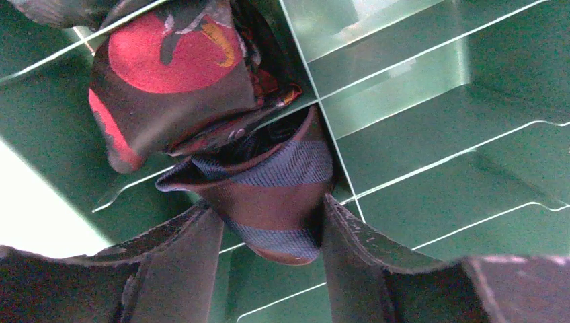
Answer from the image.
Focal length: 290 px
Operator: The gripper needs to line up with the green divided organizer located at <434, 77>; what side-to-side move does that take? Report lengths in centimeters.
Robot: Right 10.9 cm.
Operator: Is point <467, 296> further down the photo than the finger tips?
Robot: Yes.
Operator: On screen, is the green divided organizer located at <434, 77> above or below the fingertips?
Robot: Above.
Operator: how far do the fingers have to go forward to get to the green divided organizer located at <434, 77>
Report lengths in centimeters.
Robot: 9.3 cm.
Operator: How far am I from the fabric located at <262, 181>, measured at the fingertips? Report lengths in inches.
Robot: 1.4 in.
